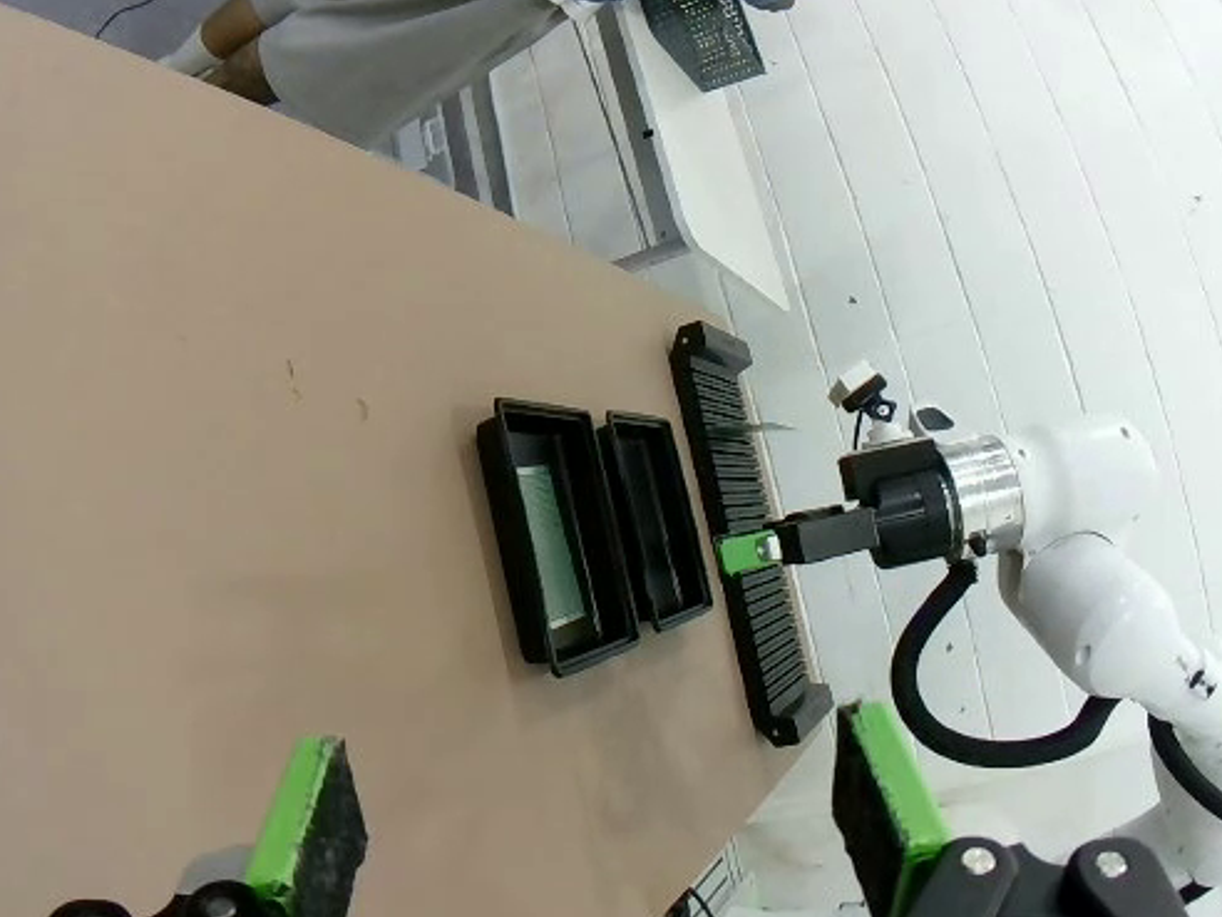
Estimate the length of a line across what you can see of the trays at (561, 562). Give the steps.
Physical span: about 18.8 cm
Edge pixels: (528, 404), (584, 667)
Span in pixels = sqrt((584 - 528)^2 + (667 - 404)^2) = 269 px
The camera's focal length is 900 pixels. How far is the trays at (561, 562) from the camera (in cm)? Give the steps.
Distance = focal length * physical span / span in pixels = 900 * 18.8 / 269 = 62.9 cm
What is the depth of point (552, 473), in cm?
68.2
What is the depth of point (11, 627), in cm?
27.6
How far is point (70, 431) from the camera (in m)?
0.324
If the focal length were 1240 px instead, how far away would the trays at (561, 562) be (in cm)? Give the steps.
Distance = focal length * physical span / span in pixels = 1240 * 18.8 / 269 = 86.7 cm
